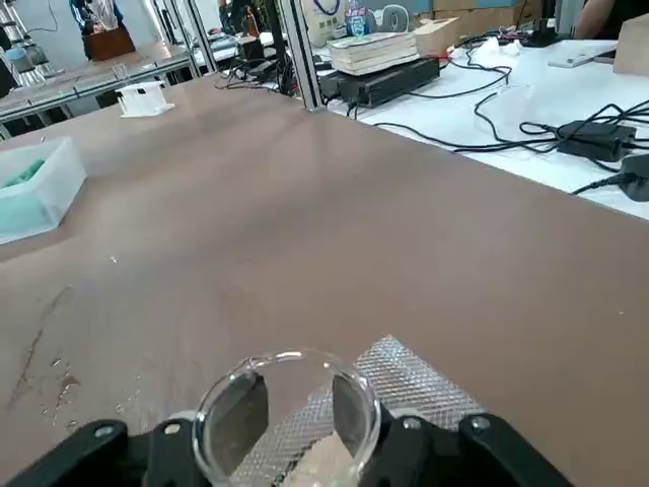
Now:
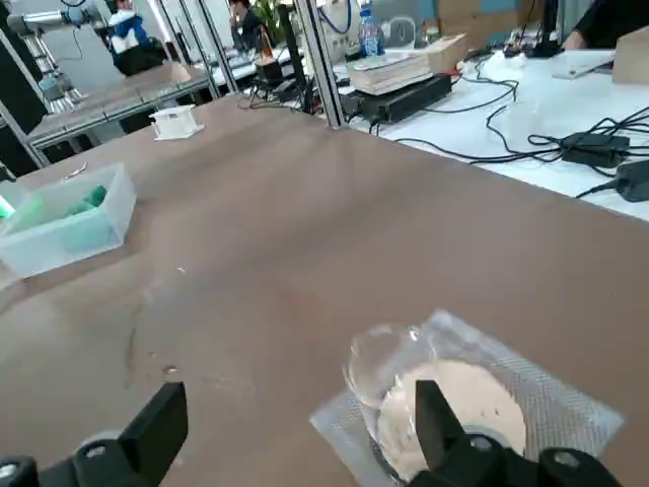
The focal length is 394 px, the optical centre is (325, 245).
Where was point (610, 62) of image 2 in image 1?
[612, 51]
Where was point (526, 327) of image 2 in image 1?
[509, 351]
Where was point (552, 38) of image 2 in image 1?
[549, 24]
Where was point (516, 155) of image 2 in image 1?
[506, 144]
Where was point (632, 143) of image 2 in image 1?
[638, 135]
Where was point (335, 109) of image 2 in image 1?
[311, 89]
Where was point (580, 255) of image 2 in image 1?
[578, 261]
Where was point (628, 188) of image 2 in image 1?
[634, 184]
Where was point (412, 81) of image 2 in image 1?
[396, 62]
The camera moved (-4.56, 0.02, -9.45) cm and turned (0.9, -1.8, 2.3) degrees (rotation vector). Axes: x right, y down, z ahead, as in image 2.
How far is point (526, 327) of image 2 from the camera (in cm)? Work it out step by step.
In image 1: (509, 351)
Lens distortion: small
Corrected for the turn = (509, 351) rotated by (-0.9, 1.8, -2.3) degrees = (529, 351)
Shift in y = 351 - 327 = 24 px
Pixels from centre = 351 - 245 = 106 px
Depth = (focal length · move down - pixels from centre · move ahead) / shift = (394 · 0.02 - 106 · (-9.45)) / 24 = (7.88 - (-1001.7)) / 24 = 1009.58 / 24 = 42.1 cm
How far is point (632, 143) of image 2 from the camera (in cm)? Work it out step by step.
In image 1: (638, 135)
Lens distortion: small
Corrected for the turn = (638, 135) rotated by (-0.9, 1.8, -2.3) degrees = (652, 126)
Shift in x = 652 - 632 = 20 px
Pixels from centre = 652 - 325 = 327 px
Depth = (focal length · move right - pixels from centre · move ahead) / shift = (394 · (-4.56) - 327 · (-9.45)) / 20 = (-1796.64 - (-3090.15)) / 20 = 1293.51 / 20 = 64.7 cm
